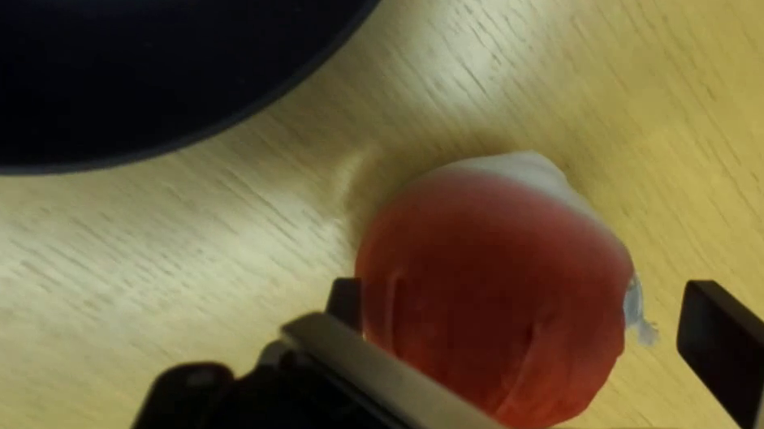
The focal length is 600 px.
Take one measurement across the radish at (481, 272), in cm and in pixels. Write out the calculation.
Physical size ≈ 7.7 cm
Edge pixels: (398, 191), (601, 388)
Size in pixels = sqrt((601 - 398)^2 + (388 - 191)^2) = 283 px
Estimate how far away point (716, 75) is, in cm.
20.5
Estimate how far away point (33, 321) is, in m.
0.197
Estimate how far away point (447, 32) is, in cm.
18.4
